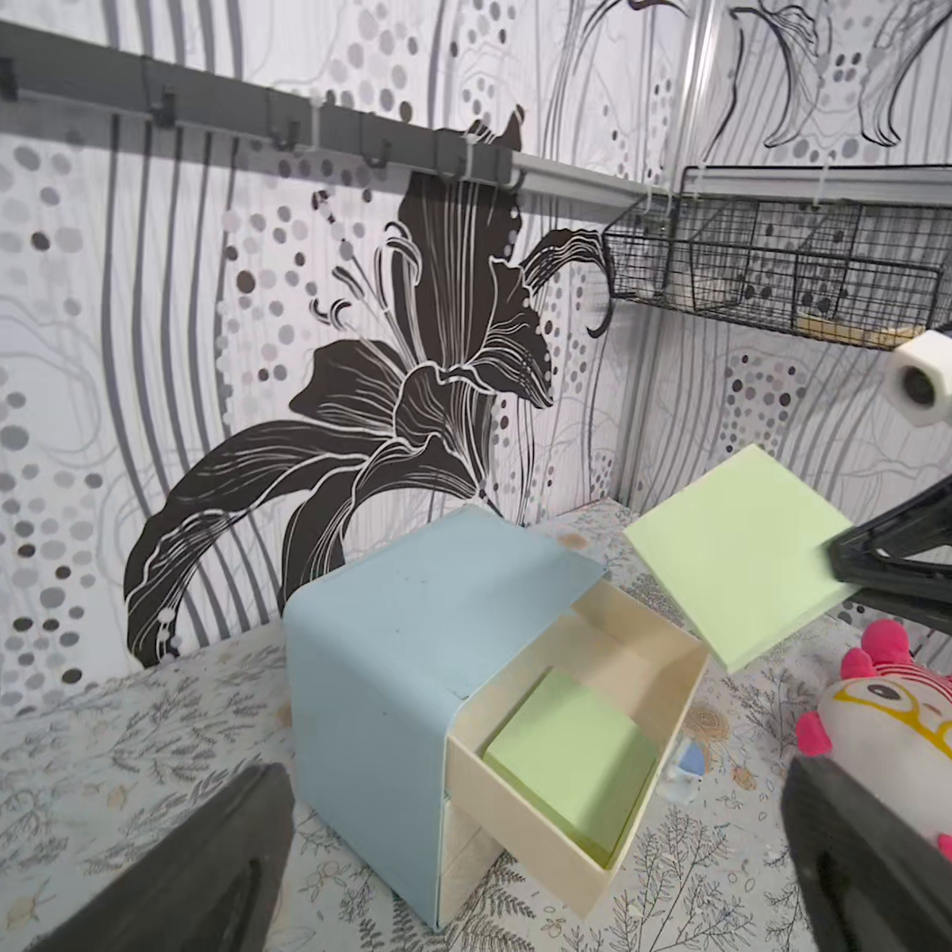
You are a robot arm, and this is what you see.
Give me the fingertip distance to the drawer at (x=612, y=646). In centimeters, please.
29.7cm
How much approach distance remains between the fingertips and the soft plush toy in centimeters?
21.5cm
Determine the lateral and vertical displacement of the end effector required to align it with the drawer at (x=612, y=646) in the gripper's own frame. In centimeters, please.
5.9cm right, then 18.3cm down
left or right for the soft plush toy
Right
